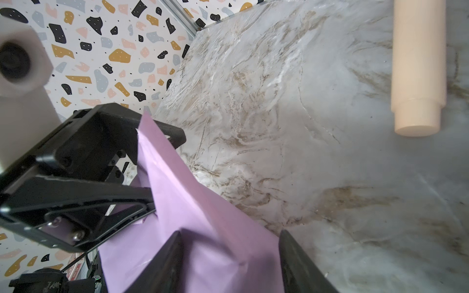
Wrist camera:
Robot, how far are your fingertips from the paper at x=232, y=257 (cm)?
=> 1.9
